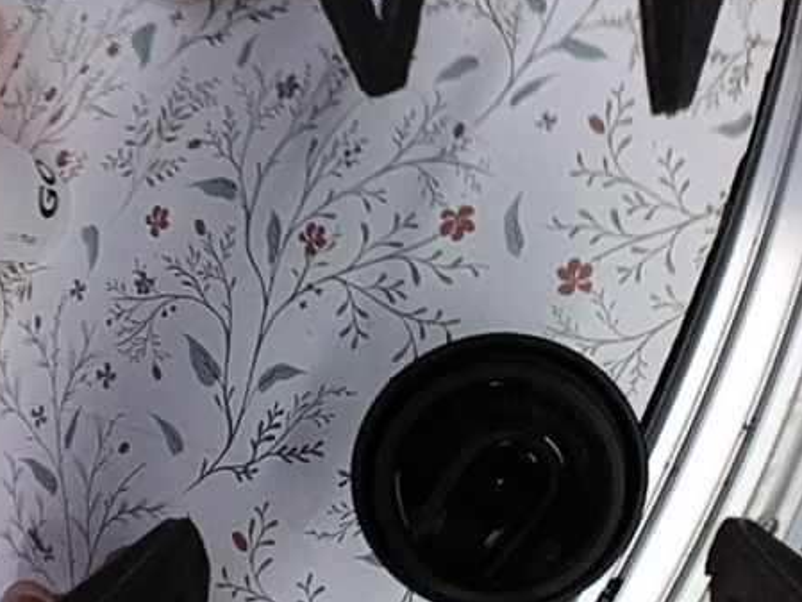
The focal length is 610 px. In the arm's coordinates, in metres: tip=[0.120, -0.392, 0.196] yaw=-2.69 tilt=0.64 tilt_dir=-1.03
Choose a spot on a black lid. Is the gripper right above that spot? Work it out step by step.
Black lid: at (499, 472)
Spot straight below the gripper: (474, 490)
Gap right in the picture ≈ 0.007 m
Gap up in the picture ≈ 0.005 m
Picture right, in the arm's axes = (cos(yaw), sin(yaw)) = (cos(-2.69), sin(-2.69)) = (-0.900, -0.436)
Picture up, in the arm's axes = (-sin(yaw), cos(yaw)) = (0.436, -0.900)
Move = gap right × picture right + gap up × picture up = 0.007 × (-0.900, -0.436) + 0.005 × (0.436, -0.900) = (-0.004, -0.008) m
Goal = tip + move = (0.120, -0.392) + (-0.004, -0.008) = (0.116, -0.400) m
Distance to move = √((-0.004)² + (-0.008)²) = 0.009 m
Lined up (within 0.02 m)? 0.009 < 0.02, so yes
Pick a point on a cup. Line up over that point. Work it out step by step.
Cup: at (2, 204)
Spot straight below the gripper: (474, 490)
Gap right in the picture ≈ -0.250 m
Gap up in the picture ≈ 0.109 m
Picture right, in the arm's axes = (cos(yaw), sin(yaw)) = (cos(-2.69), sin(-2.69)) = (-0.900, -0.436)
Picture up, in the arm's axes = (-sin(yaw), cos(yaw)) = (0.436, -0.900)
Move = gap right × picture right + gap up × picture up = -0.250 × (-0.900, -0.436) + 0.109 × (0.436, -0.900) = (0.273, 0.011) m
Goal = tip + move = (0.120, -0.392) + (0.273, 0.011) = (0.393, -0.381) m
Distance to move = √(0.273² + 0.011²) = 0.273 m
Lined up before the move (within 0.02 m)? 0.273 ≥ 0.02, so no
